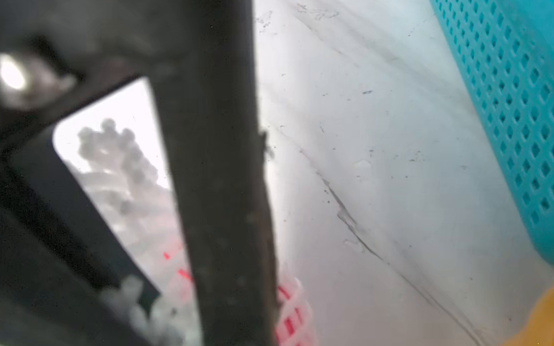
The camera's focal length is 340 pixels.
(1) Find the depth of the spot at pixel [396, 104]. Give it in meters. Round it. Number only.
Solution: 0.27
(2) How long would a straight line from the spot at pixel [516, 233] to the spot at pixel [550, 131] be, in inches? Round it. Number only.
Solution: 3
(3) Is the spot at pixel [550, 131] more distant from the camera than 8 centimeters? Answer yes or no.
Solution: Yes.
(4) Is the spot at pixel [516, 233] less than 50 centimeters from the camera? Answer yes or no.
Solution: Yes.
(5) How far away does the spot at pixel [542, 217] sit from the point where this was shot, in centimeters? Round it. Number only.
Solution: 20
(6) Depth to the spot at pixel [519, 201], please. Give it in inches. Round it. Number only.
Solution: 9
